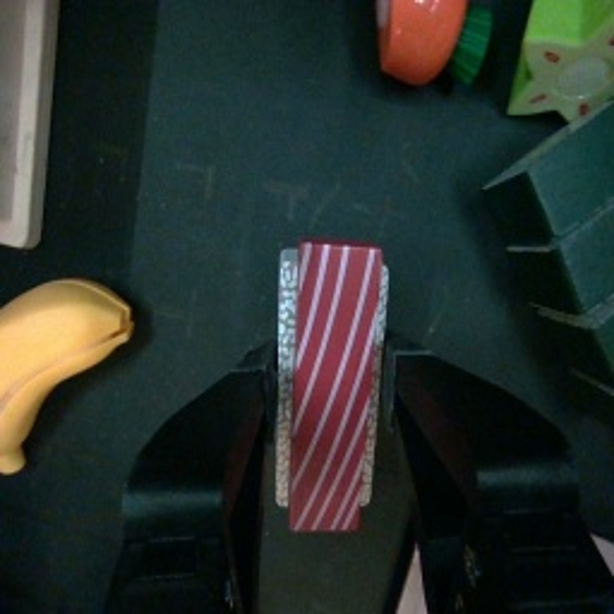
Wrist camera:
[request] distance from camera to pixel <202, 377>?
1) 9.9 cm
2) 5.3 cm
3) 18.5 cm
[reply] 3
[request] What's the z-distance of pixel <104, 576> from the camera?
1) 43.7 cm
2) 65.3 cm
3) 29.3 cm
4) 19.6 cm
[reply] 4
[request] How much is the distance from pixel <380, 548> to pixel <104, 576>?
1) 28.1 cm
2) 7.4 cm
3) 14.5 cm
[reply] 3
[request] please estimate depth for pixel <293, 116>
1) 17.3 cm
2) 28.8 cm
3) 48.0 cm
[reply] 1
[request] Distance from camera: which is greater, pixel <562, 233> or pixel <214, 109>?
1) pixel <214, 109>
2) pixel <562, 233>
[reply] 1
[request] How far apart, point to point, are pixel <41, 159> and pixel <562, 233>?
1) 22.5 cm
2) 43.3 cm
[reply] 1
